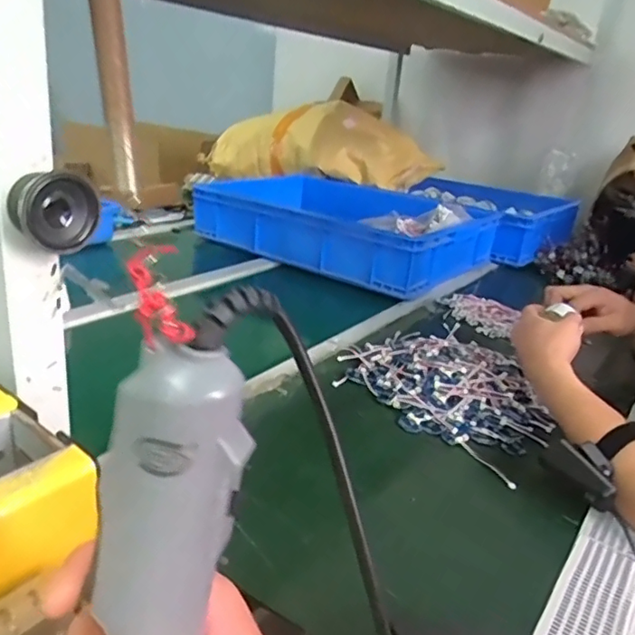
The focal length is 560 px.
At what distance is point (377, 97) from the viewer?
237.9cm

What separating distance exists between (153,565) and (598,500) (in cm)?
46.0

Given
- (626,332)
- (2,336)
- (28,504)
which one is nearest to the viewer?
(28,504)

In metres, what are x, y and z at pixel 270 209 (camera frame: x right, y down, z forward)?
(-0.098, -0.224, 1.164)

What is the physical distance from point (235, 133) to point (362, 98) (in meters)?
0.927

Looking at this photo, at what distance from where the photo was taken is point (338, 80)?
7.756 ft

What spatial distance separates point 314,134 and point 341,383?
41.85 inches

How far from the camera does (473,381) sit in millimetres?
702

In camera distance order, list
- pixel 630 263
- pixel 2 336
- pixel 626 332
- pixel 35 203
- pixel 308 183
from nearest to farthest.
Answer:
pixel 35 203, pixel 2 336, pixel 626 332, pixel 630 263, pixel 308 183

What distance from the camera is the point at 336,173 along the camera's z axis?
1539 mm

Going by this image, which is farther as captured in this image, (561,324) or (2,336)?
(561,324)

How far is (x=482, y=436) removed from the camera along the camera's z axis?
64.6 cm

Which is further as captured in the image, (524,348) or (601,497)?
(524,348)

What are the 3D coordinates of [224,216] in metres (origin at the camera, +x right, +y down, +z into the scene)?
(-0.205, -0.223, 1.244)

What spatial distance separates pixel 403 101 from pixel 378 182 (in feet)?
2.515

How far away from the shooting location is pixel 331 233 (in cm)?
108.7

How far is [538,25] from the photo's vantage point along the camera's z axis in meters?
1.228

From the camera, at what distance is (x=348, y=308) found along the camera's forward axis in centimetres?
113.9

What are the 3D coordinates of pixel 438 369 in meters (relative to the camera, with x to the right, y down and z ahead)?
(0.155, 0.067, 0.724)

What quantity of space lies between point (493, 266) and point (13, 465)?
115.1cm

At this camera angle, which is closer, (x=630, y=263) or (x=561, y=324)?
(x=561, y=324)

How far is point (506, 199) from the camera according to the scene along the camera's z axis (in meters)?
1.617

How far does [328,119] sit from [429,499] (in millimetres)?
1272
